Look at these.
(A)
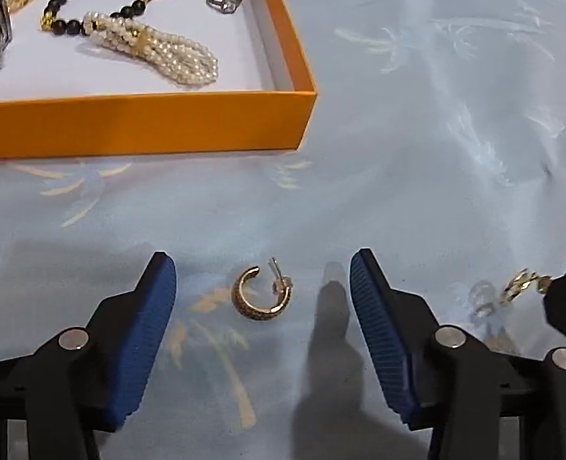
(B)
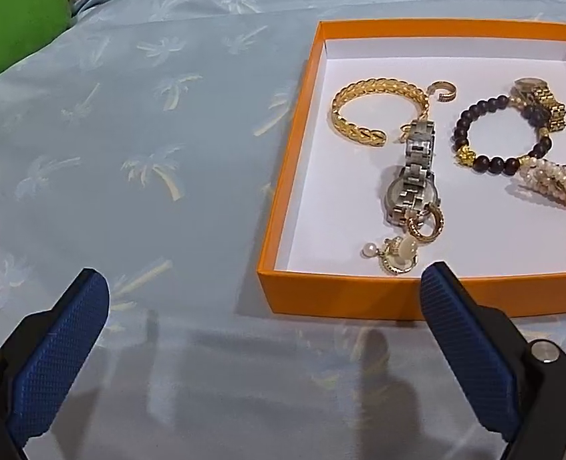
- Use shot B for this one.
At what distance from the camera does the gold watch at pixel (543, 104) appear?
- 199 mm
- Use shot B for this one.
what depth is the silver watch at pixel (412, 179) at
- 177 mm
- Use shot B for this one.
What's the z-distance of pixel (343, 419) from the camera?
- 130 mm
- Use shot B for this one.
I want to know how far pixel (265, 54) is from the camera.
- 308 mm
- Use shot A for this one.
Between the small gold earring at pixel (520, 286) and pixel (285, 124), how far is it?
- 116 mm
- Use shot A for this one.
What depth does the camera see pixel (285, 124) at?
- 148 mm
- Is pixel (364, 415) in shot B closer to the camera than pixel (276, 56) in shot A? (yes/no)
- yes
